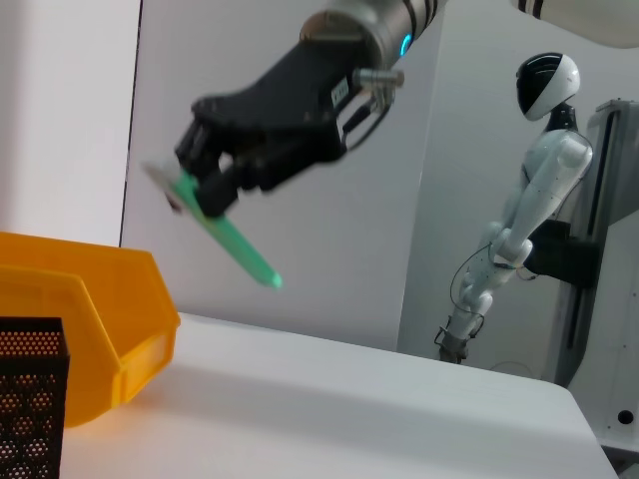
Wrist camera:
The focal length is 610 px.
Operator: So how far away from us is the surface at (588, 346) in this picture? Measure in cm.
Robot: 181.6 cm
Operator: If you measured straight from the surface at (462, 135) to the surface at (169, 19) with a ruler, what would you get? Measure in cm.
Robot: 155.2 cm
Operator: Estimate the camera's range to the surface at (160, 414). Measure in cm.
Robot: 49.3 cm
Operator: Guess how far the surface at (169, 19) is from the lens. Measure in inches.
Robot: 31.3 in
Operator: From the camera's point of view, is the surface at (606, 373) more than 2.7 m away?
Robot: no
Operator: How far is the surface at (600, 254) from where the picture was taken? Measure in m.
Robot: 1.830 m
